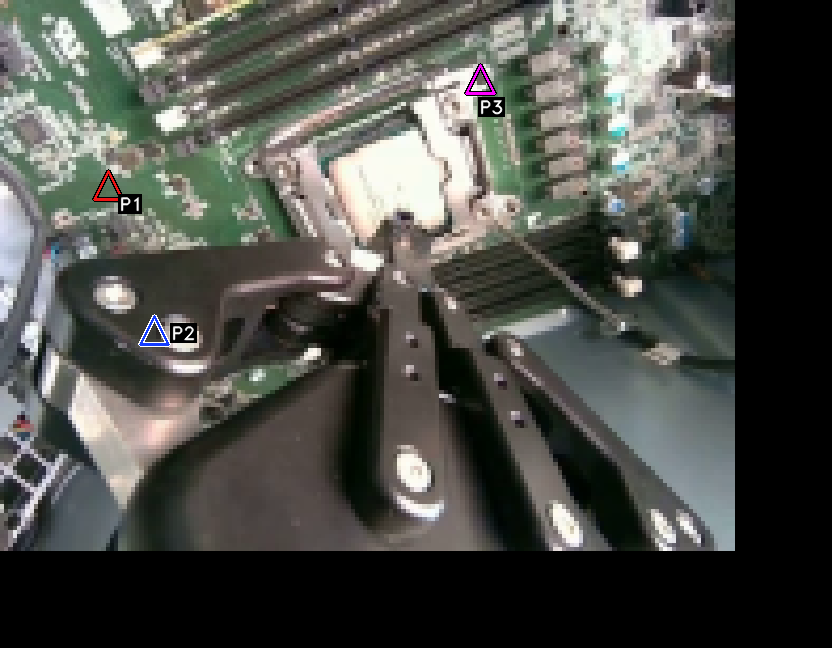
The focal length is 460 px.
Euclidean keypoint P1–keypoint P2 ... 0.147 m.
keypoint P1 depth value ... 0.187 m.
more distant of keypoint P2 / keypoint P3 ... Keypoint P3.
